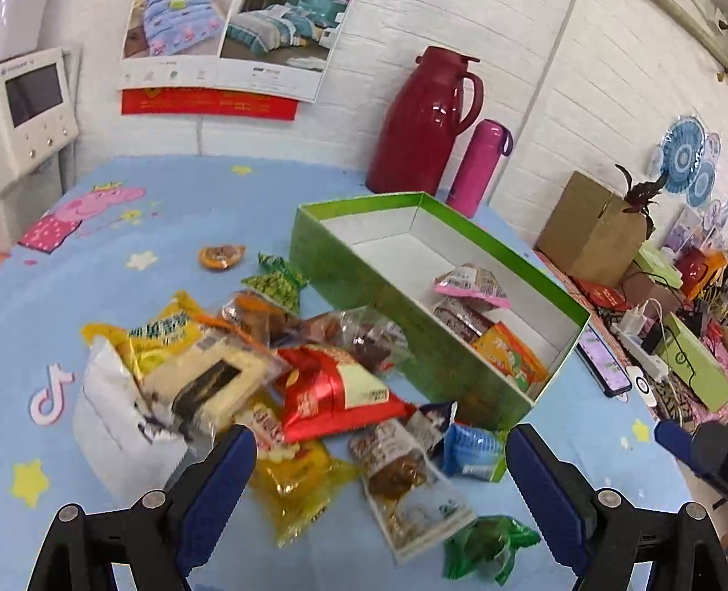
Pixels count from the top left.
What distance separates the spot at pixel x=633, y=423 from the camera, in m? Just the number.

0.310

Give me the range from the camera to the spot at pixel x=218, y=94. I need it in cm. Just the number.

51.9

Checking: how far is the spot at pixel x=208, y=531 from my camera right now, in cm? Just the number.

6.6

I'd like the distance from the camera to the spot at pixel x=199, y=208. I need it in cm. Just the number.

43.2

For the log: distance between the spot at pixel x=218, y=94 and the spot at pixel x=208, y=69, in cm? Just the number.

5.6

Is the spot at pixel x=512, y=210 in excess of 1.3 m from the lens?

No

